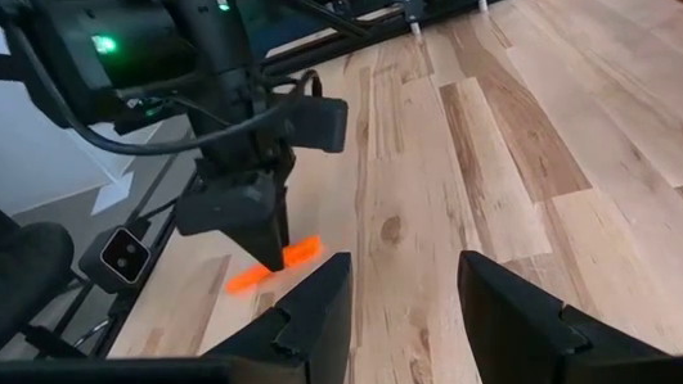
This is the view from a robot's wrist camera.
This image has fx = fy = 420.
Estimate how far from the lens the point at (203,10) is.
26.3 cm.
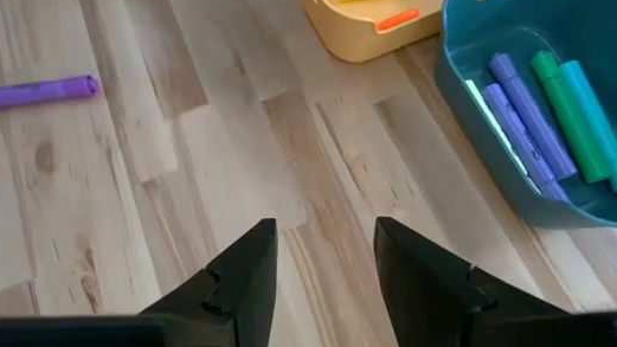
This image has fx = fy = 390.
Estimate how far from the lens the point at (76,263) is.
30.1 cm.
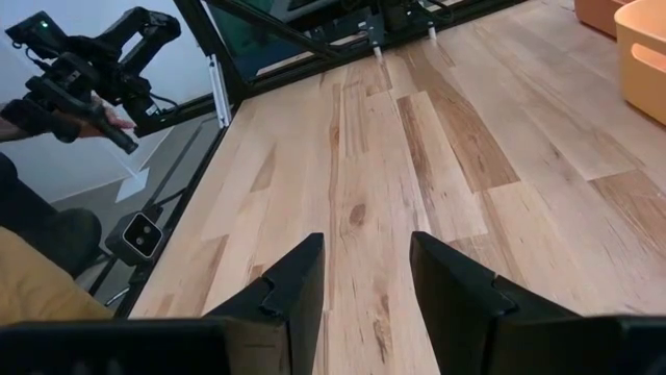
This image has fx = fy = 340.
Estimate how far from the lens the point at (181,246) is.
40.7 cm.
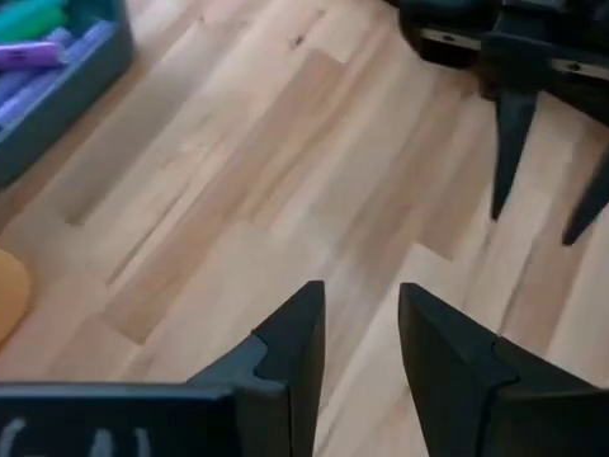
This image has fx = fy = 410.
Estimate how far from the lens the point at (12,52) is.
31.4 cm.
